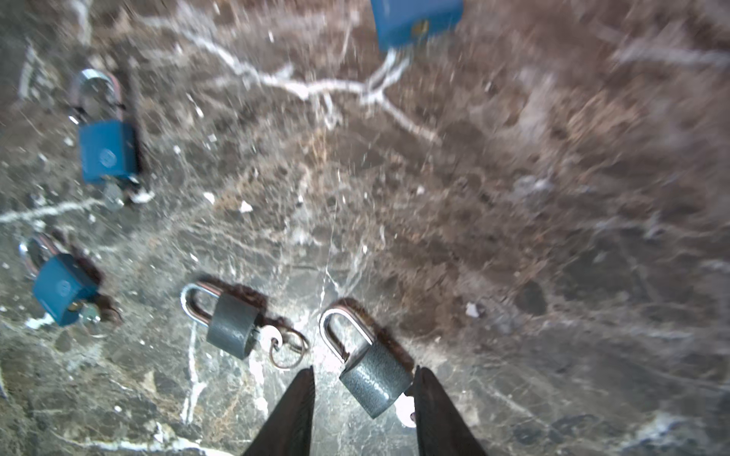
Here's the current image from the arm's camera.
Q: Work out the camera-relative left/right, up/down and forward/back move that takes the lock at <376, 379> to the spot where the blue padlock at <407, 19> is.
A: 15 mm right, then 175 mm up, then 8 mm back
Q: Is a gripper opening of 43 mm wide enough to fit around the lock? Reply YES or NO.
A: YES
